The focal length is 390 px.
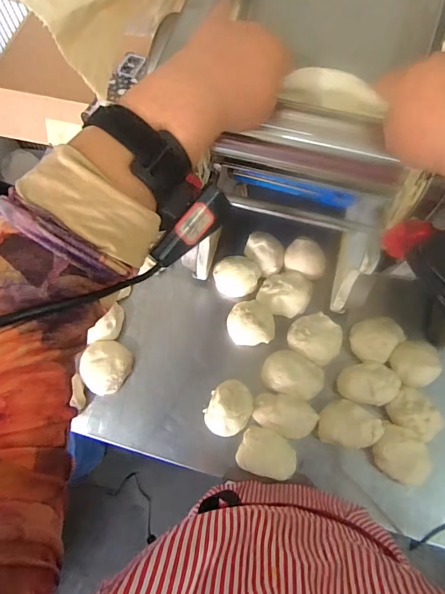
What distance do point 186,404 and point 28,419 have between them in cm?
40.3

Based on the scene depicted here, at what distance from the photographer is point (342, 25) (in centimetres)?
37.9

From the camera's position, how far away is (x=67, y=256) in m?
0.22

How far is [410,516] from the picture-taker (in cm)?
52.7

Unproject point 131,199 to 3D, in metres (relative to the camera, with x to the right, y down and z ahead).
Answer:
(-0.054, -0.057, 0.231)

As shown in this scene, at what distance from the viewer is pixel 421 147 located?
268 millimetres

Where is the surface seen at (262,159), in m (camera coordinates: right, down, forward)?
(0.040, -0.138, 0.393)

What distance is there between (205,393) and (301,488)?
190 mm

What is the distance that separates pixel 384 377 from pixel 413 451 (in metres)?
0.10

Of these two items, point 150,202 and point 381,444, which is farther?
point 381,444

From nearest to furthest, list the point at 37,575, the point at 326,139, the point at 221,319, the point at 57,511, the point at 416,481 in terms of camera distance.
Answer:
the point at 37,575
the point at 57,511
the point at 326,139
the point at 416,481
the point at 221,319

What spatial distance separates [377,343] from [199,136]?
443mm

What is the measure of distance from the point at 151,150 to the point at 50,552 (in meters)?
0.23

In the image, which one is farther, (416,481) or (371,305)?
(371,305)

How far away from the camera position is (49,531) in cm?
19.8

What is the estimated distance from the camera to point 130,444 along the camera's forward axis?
551mm

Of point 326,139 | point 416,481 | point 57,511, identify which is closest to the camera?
point 57,511

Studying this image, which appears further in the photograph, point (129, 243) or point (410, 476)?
point (410, 476)

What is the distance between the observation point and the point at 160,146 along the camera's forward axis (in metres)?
0.24

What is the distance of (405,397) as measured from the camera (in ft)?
1.81

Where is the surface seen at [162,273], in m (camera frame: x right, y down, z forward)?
(-0.100, -0.039, 0.647)

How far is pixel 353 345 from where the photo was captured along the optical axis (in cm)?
58.9

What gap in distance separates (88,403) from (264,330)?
0.28m
